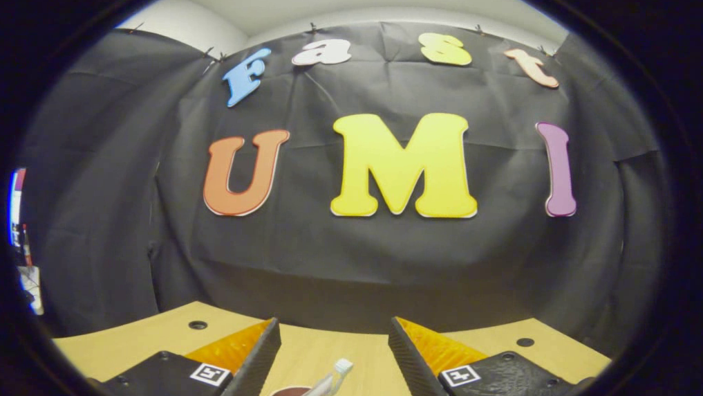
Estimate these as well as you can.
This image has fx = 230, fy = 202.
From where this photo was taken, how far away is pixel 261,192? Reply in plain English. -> Somewhere near 59.8cm.
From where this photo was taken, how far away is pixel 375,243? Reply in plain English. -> Somewhere near 51.4cm.
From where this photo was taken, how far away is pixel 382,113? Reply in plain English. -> Somewhere near 59.6cm.
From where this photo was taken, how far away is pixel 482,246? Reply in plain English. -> Somewhere near 45.8cm.
